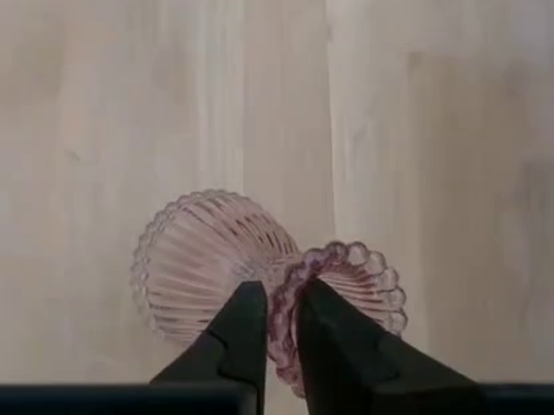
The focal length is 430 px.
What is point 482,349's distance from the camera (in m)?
0.229

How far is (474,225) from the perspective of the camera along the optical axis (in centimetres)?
24.5

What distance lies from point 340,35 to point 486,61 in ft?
0.298

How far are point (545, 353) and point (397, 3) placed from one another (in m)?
0.212

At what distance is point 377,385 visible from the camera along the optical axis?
58 millimetres

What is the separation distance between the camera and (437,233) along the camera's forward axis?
239mm

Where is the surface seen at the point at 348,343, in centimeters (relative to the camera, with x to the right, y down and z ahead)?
(1.1, 2.2, 7.0)

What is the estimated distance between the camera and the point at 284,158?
0.756ft

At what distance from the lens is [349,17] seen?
26.0cm

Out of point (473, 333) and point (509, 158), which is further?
point (509, 158)

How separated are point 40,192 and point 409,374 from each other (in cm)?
19.4

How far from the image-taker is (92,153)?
209mm

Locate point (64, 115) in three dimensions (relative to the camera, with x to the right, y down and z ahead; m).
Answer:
(-0.107, -0.047, 0.211)

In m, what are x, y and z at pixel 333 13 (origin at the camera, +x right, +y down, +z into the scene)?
(0.032, -0.112, 0.258)

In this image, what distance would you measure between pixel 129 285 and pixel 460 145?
0.637ft

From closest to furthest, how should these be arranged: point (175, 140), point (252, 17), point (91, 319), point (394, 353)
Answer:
1. point (394, 353)
2. point (91, 319)
3. point (175, 140)
4. point (252, 17)

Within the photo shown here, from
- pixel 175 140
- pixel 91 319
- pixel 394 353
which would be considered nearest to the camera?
pixel 394 353

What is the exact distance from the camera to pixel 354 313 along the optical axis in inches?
3.29

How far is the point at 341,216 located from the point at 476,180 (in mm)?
82

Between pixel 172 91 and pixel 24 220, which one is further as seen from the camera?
pixel 172 91

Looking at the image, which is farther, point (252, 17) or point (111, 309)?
point (252, 17)

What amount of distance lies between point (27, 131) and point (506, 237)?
257 millimetres

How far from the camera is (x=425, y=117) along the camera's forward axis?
0.834ft
